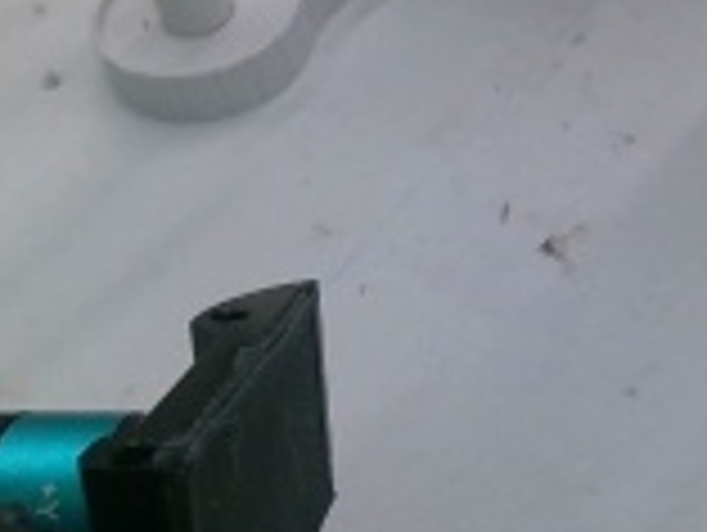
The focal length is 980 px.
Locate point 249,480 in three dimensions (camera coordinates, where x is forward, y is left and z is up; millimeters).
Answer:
(89, 9, -19)

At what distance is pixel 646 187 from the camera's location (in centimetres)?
24.2

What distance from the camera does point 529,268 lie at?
0.767 feet

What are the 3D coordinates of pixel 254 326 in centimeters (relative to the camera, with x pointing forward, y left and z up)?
(10.1, 0.9, -0.6)

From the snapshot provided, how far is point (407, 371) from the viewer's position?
223 millimetres

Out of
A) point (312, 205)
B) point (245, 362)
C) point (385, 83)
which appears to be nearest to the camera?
point (245, 362)

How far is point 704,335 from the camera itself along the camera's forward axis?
0.213 metres

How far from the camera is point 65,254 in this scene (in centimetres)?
26.3

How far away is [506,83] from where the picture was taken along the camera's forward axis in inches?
10.74

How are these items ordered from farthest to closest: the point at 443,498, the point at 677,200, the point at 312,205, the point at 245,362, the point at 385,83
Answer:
the point at 385,83
the point at 312,205
the point at 677,200
the point at 443,498
the point at 245,362

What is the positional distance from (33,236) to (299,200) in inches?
2.65

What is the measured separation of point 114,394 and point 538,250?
10.3 cm

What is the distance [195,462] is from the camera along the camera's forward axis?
78 mm

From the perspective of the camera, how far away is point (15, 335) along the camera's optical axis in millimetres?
250

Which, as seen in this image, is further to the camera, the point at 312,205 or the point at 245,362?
the point at 312,205

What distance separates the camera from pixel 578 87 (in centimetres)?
26.7

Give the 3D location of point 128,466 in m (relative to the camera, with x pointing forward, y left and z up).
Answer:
(0.077, 0.017, -0.015)

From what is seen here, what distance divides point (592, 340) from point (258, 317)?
0.427 ft

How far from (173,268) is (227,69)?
0.058 m

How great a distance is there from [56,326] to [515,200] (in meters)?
0.115

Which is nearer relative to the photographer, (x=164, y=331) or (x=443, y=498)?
(x=443, y=498)

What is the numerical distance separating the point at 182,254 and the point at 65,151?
53 millimetres

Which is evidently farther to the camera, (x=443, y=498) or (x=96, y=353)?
(x=96, y=353)
